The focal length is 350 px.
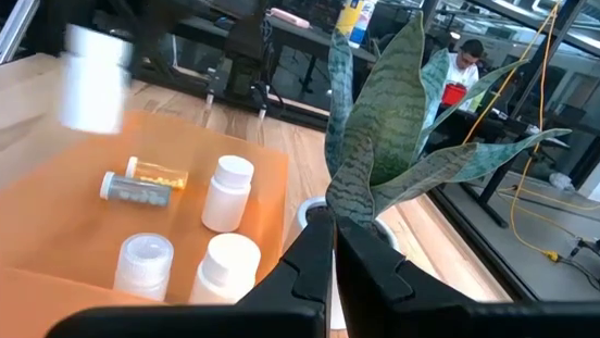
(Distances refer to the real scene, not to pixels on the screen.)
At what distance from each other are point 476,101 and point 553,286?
1.207 meters

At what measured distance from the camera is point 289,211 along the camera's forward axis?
44.0cm

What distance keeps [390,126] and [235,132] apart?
1.370 feet

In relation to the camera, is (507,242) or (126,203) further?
(507,242)

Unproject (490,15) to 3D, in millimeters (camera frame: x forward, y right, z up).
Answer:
(3252, 1784, 1435)

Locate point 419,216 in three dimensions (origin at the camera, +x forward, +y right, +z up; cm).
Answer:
(55.6, 18.8, -7.6)

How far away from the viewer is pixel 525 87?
2957mm

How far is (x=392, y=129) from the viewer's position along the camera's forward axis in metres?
0.232

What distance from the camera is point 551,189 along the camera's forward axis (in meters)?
3.934

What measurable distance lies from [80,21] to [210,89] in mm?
449

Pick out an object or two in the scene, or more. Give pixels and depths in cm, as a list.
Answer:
- seated person (465, 69): 237.3 cm

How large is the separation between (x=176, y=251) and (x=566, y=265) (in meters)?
2.905

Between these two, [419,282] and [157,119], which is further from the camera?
[157,119]

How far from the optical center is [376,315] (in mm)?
64

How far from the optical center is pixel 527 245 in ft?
8.157

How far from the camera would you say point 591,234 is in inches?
121.94

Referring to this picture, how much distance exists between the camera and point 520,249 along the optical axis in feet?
7.784

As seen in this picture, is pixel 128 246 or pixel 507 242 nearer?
pixel 128 246
